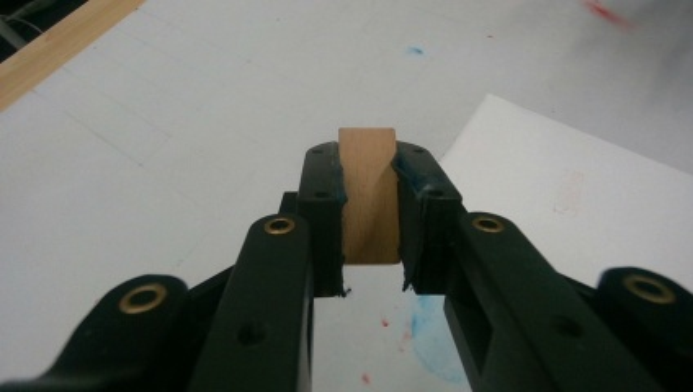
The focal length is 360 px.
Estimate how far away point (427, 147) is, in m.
0.240
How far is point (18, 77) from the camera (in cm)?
33.3
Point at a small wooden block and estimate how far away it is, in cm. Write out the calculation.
Position in the image: (370, 196)
Endpoints: (367, 128), (371, 264)
Size in pixels = √((371 - 367)² + (264 - 128)²) = 136 px
True size ≈ 3.9 cm
Distance = focal length · true size / size in pixels = 360 · 3.9 / 136 = 10.3 cm
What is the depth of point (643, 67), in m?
0.250
